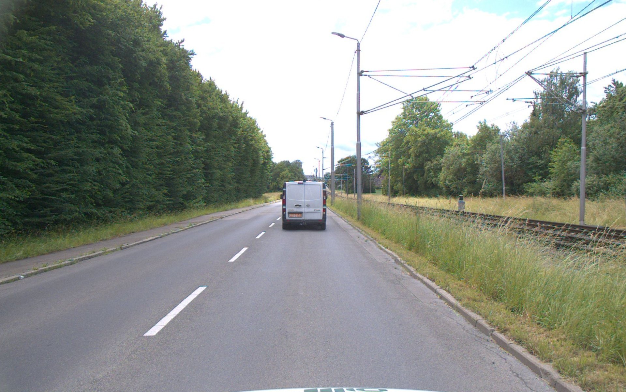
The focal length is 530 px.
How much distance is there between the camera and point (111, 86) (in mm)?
23187

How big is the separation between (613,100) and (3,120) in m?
41.3

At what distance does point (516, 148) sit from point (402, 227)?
156ft

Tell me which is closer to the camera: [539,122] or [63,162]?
[63,162]

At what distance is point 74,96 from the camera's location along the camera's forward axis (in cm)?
2164

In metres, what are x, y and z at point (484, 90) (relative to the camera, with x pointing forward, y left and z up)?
(25.68, -8.09, 4.75)

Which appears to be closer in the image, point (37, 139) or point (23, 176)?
point (23, 176)

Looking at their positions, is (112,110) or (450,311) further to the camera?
(112,110)

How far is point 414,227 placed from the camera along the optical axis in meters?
13.7

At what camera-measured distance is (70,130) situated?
20.4 meters

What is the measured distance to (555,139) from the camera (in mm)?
54889

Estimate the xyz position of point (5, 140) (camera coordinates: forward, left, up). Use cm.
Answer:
(1478, 879, 138)

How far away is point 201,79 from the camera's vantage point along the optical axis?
47.7 meters

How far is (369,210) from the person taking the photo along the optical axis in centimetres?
2410

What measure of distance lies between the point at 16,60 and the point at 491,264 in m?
14.7

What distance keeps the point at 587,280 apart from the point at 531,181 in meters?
55.3

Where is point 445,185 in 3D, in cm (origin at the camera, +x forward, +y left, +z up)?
(7936, -1917, 106)

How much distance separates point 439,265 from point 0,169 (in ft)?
41.8

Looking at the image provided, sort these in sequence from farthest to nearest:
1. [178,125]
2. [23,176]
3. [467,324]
[178,125], [23,176], [467,324]

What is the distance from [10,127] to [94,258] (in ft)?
18.2

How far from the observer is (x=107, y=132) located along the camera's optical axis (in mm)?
23684

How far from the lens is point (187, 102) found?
38.5m

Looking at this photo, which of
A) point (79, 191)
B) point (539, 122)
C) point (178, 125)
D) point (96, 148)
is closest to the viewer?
point (79, 191)
